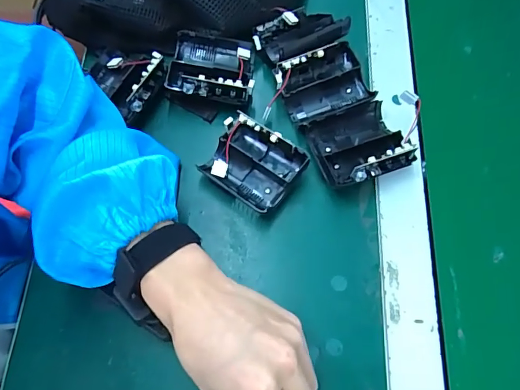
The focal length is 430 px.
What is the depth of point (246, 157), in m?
0.360
